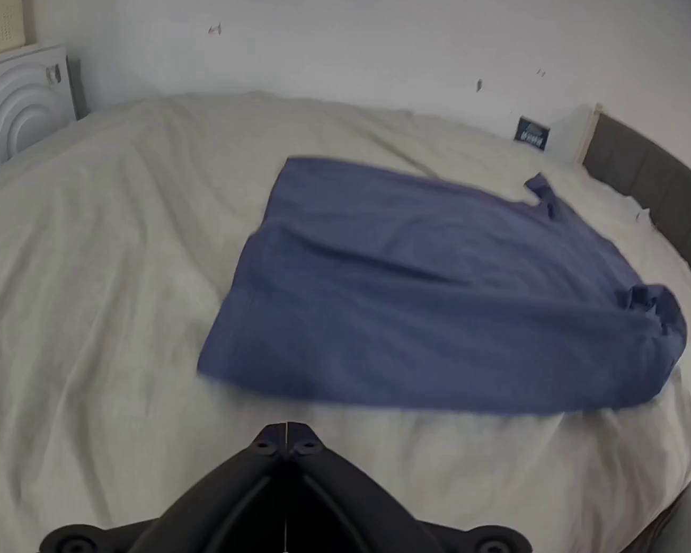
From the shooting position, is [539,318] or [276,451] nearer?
[276,451]

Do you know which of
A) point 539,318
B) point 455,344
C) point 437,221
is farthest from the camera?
point 437,221

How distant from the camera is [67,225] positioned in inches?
9.37

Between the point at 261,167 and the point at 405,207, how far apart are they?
7.83 inches

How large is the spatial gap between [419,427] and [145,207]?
33.4 centimetres

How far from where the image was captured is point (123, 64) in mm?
771

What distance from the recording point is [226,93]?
93.1 centimetres

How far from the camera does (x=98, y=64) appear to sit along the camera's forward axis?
2.412ft

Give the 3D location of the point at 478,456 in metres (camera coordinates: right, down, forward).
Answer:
(0.089, 0.108, 0.158)

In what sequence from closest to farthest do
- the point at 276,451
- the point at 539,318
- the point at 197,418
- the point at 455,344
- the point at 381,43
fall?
the point at 276,451 < the point at 197,418 < the point at 455,344 < the point at 539,318 < the point at 381,43

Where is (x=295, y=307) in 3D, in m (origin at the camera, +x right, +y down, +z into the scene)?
(-0.035, 0.022, 0.212)

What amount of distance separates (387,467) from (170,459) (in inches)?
4.74

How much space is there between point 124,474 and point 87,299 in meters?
0.148

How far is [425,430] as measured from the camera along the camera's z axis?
167 mm

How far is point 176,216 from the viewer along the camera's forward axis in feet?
0.903

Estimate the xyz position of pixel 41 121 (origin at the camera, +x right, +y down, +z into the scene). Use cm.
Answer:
(-98.7, -57.3, 56.8)

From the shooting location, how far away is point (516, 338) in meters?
0.227

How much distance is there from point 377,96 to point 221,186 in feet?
2.938

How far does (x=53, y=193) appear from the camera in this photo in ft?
0.933

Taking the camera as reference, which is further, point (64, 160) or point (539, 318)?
point (64, 160)

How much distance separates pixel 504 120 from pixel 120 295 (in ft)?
4.485

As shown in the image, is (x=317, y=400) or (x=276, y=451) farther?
(x=317, y=400)

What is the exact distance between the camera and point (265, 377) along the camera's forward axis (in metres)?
0.169
